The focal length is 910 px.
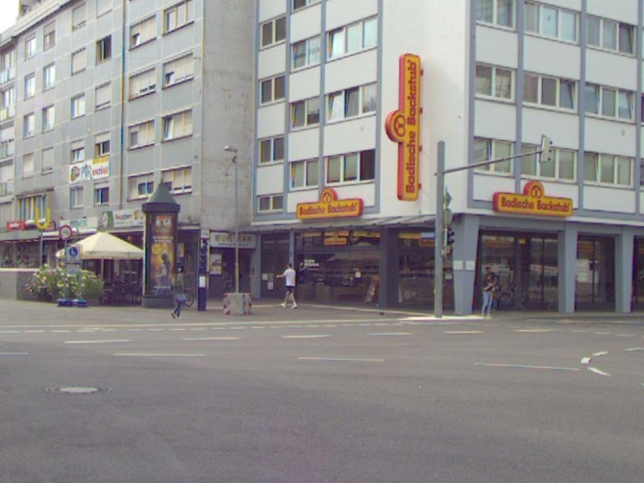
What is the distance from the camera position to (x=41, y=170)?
202 ft

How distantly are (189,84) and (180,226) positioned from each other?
22.9 ft

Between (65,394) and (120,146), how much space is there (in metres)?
44.6

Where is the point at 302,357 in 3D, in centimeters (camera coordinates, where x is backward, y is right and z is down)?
(-1325, -32, 161)

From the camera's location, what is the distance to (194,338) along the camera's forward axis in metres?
16.5

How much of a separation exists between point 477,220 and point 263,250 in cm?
1146

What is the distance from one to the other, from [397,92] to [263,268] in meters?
13.3

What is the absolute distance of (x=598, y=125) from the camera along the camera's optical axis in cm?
4183

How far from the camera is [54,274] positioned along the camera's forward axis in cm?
4203

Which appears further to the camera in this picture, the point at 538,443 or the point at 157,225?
the point at 157,225

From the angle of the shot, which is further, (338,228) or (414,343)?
(338,228)

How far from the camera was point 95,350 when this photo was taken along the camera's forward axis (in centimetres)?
1342

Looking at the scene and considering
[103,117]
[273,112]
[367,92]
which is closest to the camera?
[367,92]

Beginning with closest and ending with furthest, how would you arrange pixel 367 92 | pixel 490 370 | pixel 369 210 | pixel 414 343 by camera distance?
1. pixel 490 370
2. pixel 414 343
3. pixel 369 210
4. pixel 367 92

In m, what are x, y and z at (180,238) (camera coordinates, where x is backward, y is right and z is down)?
(-46.74, -7.43, -0.15)

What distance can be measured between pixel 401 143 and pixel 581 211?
938 centimetres

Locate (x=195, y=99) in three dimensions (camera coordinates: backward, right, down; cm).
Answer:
(-4585, -650, -691)

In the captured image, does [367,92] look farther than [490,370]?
Yes

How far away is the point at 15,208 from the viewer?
64.9 meters

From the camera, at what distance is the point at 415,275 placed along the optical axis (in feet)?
152

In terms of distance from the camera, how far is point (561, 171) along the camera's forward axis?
40.5 metres

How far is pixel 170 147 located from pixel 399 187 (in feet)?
49.6

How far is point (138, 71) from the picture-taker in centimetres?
5085
